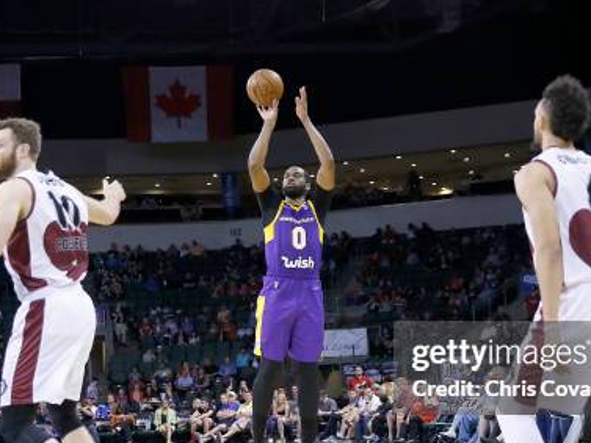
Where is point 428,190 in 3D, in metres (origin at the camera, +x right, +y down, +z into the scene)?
(4.55, -1.07, 39.29)

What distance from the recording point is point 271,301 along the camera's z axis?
7.25 meters

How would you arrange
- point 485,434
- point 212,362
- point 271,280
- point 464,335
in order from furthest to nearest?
1. point 212,362
2. point 464,335
3. point 485,434
4. point 271,280

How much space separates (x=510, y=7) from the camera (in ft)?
98.4

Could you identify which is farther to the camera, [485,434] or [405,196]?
[405,196]

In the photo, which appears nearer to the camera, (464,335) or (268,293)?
(268,293)

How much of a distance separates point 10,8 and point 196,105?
5.99 metres

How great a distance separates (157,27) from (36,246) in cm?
2636

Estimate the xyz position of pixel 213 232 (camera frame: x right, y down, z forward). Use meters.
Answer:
(-2.43, 0.33, 34.31)

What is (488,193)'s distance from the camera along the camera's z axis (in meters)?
32.1

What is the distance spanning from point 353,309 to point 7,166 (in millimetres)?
22046

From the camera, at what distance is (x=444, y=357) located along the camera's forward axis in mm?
17500

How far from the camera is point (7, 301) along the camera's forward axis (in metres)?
30.1

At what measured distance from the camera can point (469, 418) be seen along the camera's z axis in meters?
15.9

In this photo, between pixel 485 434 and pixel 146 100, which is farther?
pixel 146 100

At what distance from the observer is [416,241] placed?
31.1 metres

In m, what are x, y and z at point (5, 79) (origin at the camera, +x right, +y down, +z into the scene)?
(-8.09, -3.98, 32.32)

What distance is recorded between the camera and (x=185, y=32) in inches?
1198

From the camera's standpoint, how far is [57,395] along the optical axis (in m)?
5.31

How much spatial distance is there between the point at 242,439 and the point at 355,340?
4.78m

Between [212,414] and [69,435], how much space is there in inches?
658

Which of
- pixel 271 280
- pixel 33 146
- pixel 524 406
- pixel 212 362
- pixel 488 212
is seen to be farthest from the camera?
pixel 488 212

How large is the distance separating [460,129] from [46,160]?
40.2ft
